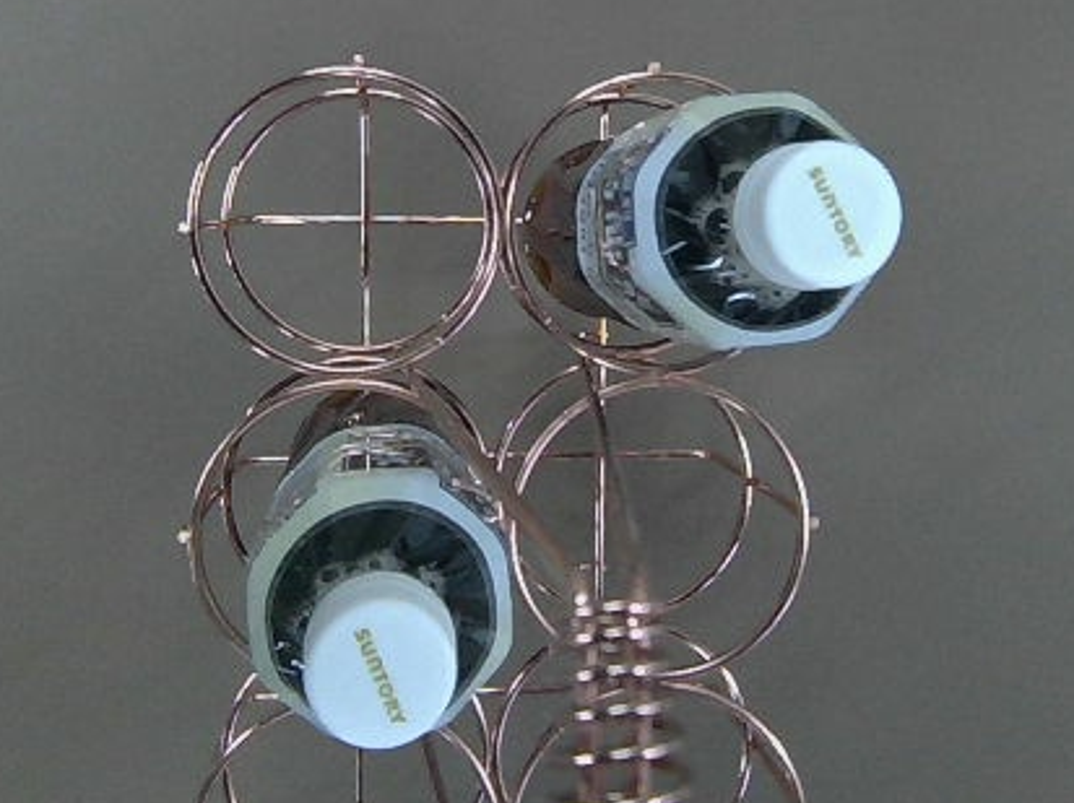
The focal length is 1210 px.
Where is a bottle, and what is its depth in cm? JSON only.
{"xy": [393, 650], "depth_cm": 25.2}
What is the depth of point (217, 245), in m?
0.516
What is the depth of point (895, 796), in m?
0.505
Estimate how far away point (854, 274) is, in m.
0.241
